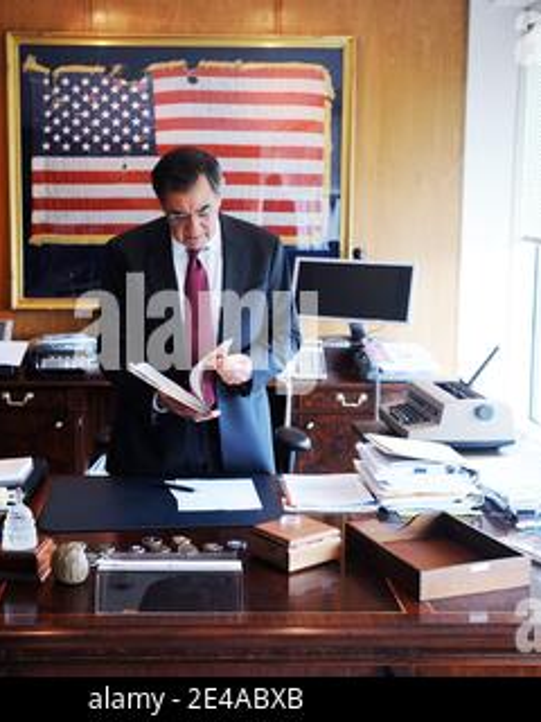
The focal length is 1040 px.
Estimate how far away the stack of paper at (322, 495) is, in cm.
252.3
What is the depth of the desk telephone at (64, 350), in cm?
450.8
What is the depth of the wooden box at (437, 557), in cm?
204.9
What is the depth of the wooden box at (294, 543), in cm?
209.6
